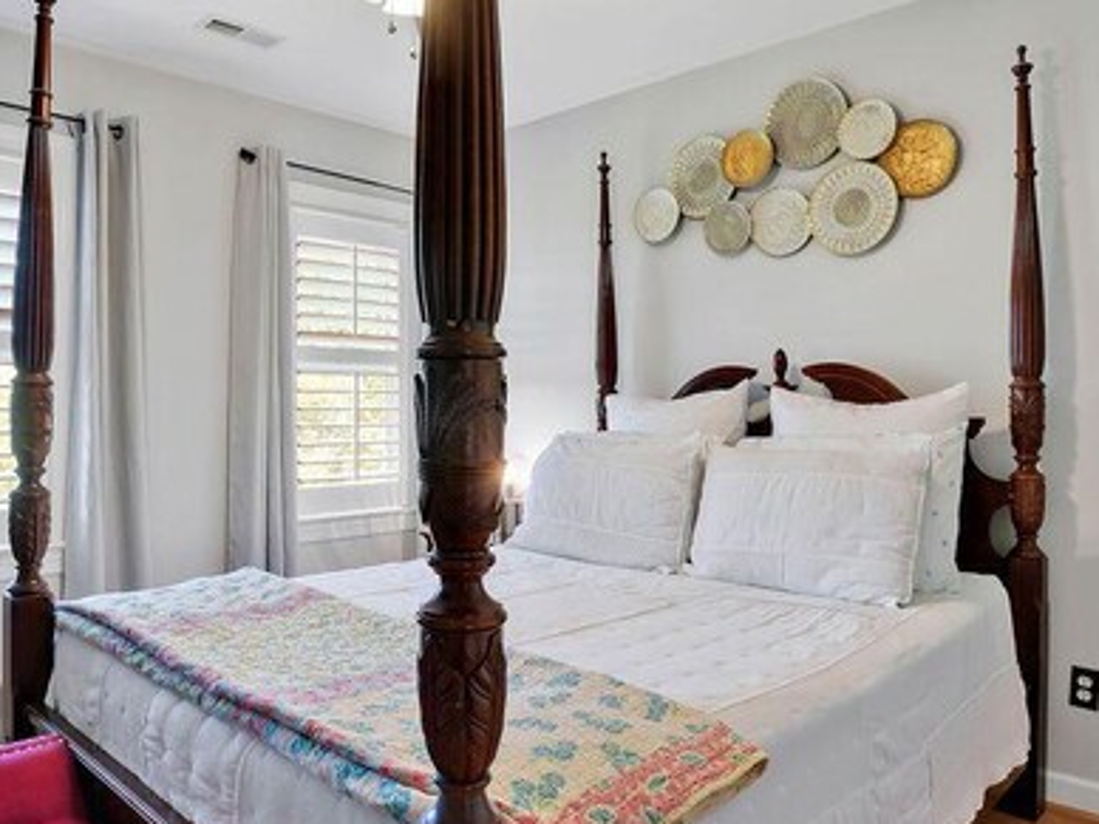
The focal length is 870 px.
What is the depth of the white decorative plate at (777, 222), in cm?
324.2
